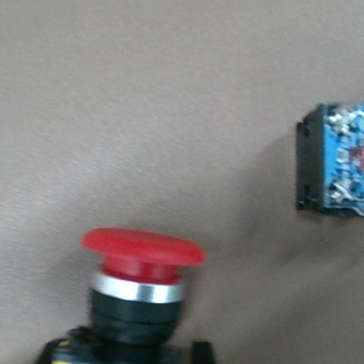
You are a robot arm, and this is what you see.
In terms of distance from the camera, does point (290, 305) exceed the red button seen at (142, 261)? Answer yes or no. Yes.
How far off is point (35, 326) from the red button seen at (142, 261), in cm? Somewhere around 5 cm.
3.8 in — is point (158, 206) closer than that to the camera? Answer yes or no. No.
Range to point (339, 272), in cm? 16 cm from the camera.
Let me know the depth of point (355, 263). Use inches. About 6 in from the camera.
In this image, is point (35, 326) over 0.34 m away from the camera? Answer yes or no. No.
